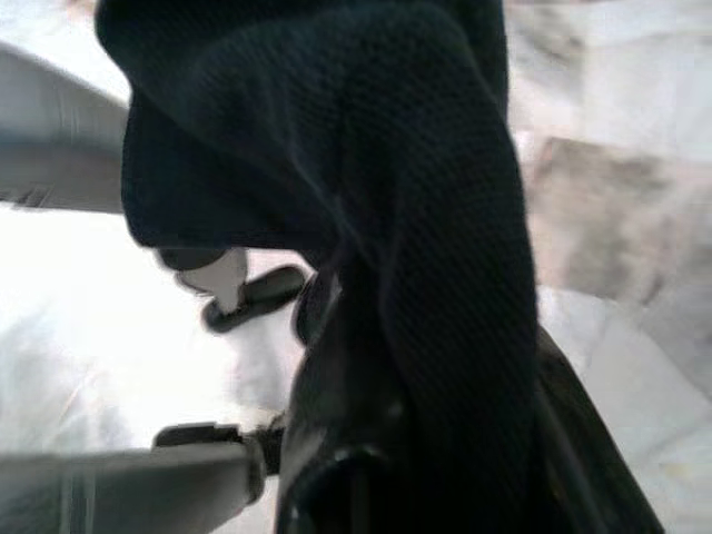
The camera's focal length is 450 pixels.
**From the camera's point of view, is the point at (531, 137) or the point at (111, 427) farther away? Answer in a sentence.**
The point at (531, 137) is the farther one.

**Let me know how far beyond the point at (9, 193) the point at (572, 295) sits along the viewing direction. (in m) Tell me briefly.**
About 0.495 m.

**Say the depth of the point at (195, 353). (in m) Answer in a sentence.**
Its depth is about 0.734 m.

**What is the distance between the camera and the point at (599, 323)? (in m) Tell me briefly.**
Maybe 0.748 m.

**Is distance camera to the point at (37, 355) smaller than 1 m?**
yes

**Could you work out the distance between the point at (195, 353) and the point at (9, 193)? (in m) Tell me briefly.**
Best guess: 0.506 m.

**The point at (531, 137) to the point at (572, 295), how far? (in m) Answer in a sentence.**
The distance is about 0.315 m.

